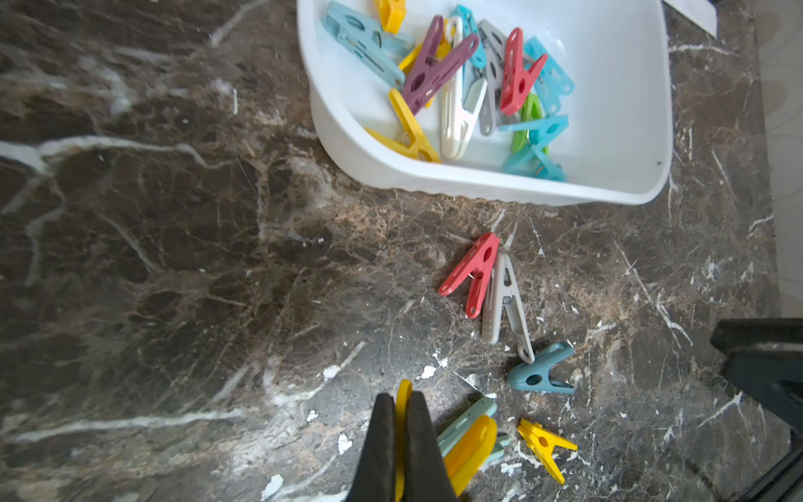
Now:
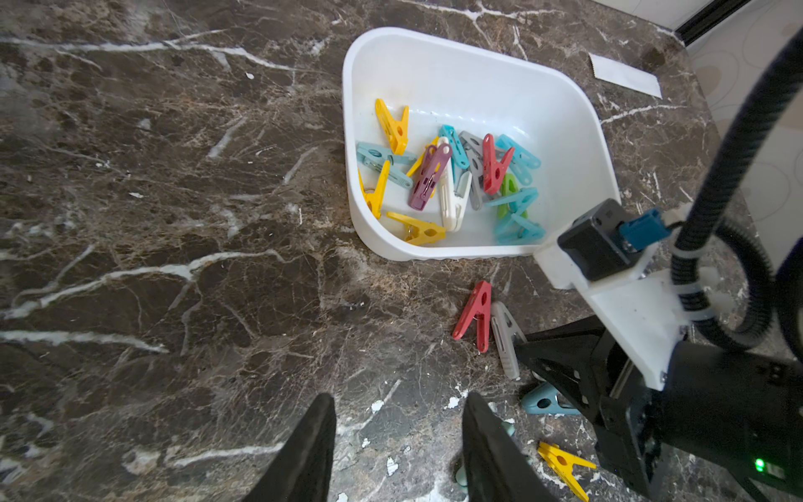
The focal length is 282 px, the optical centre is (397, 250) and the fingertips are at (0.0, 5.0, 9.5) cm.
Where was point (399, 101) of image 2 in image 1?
out of view
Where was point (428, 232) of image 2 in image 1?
[420, 153]
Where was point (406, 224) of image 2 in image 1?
[389, 139]
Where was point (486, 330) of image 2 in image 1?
[481, 291]
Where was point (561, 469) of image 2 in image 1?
[540, 450]
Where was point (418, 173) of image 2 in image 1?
[418, 65]
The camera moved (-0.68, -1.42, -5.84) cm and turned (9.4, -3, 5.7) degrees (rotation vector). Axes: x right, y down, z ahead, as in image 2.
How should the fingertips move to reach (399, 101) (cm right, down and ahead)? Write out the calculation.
In image 1: out of view, so can't triangulate
Estimated depth ≈ 26.3 cm
Right of the camera ≈ 0.2 cm
Down from the camera ≈ -13.0 cm
From the fingertips = (right, down, depth) - fingertips = (0.2, -13.0, 26.3) - (0.0, 5.0, 9.5) = (0.2, -18.0, 16.8) cm
If I closed now, would that point be between the fingertips? no
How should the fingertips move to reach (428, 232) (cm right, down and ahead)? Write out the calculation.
In image 1: (420, 153)
Lens distortion: small, but non-square pixels can throw off triangulation
Estimated depth ≈ 24.2 cm
Right of the camera = (x - centre x) · depth / focal length = (428 - 397) · 24.2 / 282 = 2.7 cm
Down from the camera = (y - centre y) · depth / focal length = (232 - 250) · 24.2 / 282 = -1.5 cm
From the fingertips = (right, down, depth) - fingertips = (2.7, -1.5, 24.2) - (0.0, 5.0, 9.5) = (2.7, -6.5, 14.7) cm
If I closed now, would that point be between the fingertips? no
